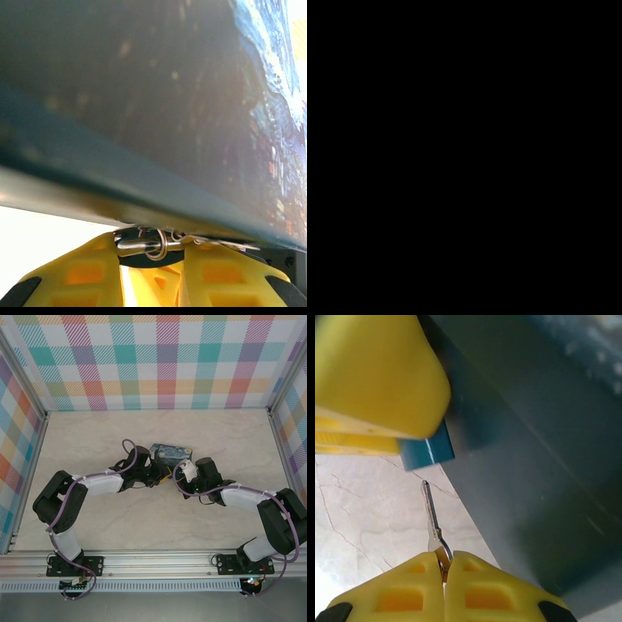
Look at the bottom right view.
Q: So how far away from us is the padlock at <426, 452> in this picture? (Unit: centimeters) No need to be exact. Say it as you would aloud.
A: Eight centimetres
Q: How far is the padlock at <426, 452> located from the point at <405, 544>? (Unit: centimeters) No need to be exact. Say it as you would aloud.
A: Nine centimetres
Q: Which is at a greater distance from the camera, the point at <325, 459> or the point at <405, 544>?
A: The point at <325, 459>
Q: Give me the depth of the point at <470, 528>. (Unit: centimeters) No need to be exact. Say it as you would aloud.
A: Fifteen centimetres
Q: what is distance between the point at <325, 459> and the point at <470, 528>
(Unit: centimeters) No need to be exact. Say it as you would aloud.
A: Ten centimetres
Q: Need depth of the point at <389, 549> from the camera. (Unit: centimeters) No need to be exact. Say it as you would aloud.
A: Sixteen centimetres
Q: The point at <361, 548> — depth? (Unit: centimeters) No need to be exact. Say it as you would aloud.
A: Sixteen centimetres
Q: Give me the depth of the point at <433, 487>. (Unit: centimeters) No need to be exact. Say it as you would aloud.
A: Sixteen centimetres
